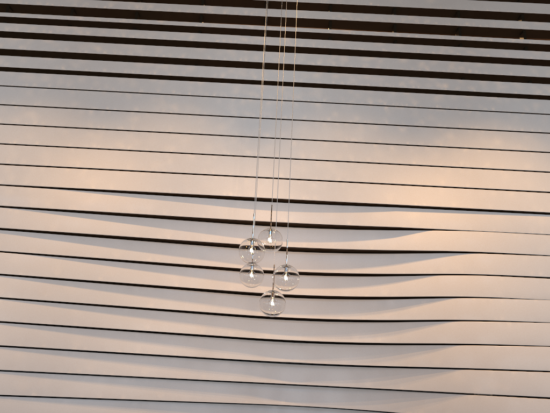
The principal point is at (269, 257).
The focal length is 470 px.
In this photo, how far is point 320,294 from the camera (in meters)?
3.92

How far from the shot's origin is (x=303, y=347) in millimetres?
4081

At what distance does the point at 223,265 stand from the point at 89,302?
1090 mm

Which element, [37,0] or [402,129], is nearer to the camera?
[402,129]

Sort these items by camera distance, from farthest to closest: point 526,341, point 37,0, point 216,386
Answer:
1. point 37,0
2. point 216,386
3. point 526,341

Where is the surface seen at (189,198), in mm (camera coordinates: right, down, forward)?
(-652, -484, 3849)

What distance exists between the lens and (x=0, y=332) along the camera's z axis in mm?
3610

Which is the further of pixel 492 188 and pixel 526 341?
pixel 492 188

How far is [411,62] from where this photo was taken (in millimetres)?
4158

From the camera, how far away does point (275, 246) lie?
10.2 feet

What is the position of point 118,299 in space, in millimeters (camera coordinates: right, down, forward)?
(-1213, 337, 3801)

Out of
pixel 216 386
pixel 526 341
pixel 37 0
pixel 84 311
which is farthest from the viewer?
pixel 37 0

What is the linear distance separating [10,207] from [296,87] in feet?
8.41

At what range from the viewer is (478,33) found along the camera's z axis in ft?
14.5

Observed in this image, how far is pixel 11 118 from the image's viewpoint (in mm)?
3952

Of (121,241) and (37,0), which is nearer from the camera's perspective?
(121,241)

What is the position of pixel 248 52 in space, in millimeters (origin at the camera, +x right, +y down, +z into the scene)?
(-180, -1794, 4152)

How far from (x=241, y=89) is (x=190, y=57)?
1.79ft

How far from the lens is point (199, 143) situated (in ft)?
12.9

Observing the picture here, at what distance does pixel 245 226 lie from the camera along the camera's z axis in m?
3.89

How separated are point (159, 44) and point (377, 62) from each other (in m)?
1.95

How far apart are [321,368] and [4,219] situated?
9.43 ft

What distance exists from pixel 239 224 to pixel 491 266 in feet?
6.62
